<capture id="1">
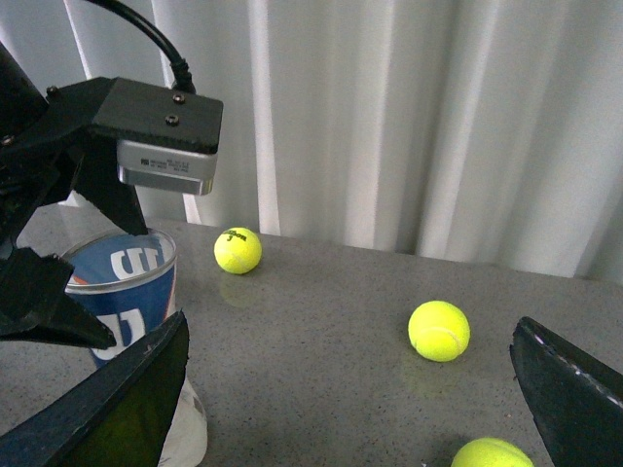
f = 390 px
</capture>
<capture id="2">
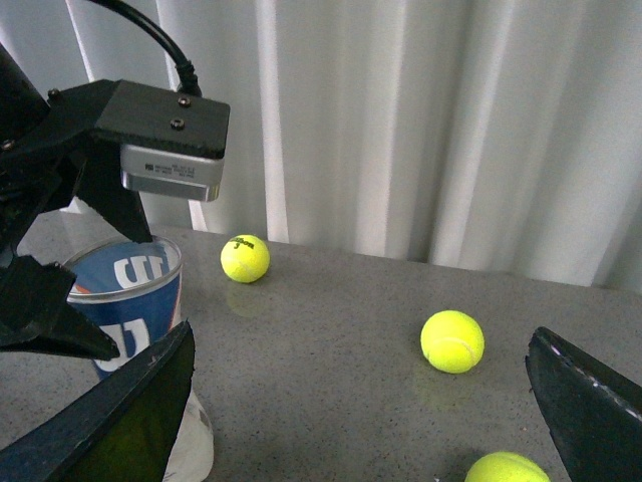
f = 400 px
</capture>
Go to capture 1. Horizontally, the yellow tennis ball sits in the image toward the right.
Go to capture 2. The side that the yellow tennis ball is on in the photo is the right.
